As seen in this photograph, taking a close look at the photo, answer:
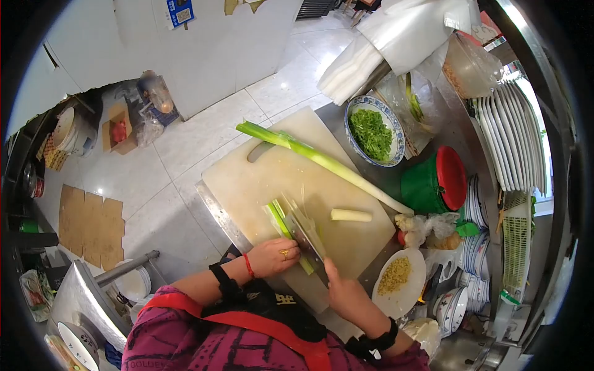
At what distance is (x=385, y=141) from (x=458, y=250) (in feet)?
1.760

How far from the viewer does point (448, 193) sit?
0.390m

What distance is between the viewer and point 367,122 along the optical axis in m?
0.479

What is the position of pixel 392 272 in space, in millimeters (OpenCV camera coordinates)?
(278, 227, 442)

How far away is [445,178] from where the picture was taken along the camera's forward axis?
1.270 ft

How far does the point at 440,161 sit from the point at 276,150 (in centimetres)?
42.8

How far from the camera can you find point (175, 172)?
1033 mm

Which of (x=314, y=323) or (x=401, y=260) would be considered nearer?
(x=314, y=323)

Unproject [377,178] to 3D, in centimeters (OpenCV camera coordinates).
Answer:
(24.5, -3.7, 51.4)

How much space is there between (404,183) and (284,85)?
1175mm

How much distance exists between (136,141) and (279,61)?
120.7 centimetres

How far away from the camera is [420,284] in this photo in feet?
1.505

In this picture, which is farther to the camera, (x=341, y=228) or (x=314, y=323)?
(x=341, y=228)

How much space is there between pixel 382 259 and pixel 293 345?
38.5 cm

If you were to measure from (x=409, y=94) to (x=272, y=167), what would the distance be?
47.9cm

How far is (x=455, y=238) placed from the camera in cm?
37.7

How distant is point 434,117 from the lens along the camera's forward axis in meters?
0.455

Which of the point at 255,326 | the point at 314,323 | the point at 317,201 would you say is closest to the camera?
the point at 255,326

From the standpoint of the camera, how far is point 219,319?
0.208 metres

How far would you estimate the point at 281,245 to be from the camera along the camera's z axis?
36.3 centimetres

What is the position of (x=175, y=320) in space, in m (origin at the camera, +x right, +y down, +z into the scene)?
(-0.163, 0.181, 0.182)

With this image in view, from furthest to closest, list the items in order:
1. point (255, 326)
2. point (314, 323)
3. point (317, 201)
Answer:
point (317, 201) > point (314, 323) > point (255, 326)

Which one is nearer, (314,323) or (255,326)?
(255,326)
